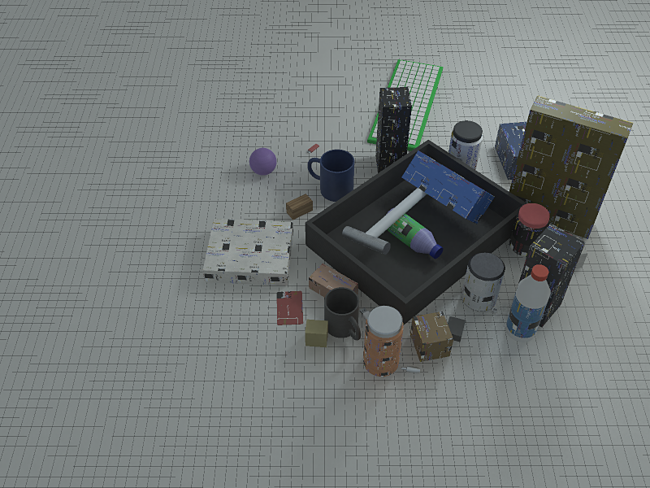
Query: Looking at this photo, is the spot at pixel (503, 398) or the mug seen at (335, 180) farther from where the picture was taken?
(A) the spot at pixel (503, 398)
(B) the mug seen at (335, 180)
Result: B
Query: Do you think the spot at pixel (269, 249) or the spot at pixel (211, 427) is closer to the camera?
(A) the spot at pixel (269, 249)
(B) the spot at pixel (211, 427)
Result: B
Query: How far from the camera would you say the box seen at (448, 187) is?
(A) 1.7 m
(B) 2.3 m
(C) 3.3 m
Result: A
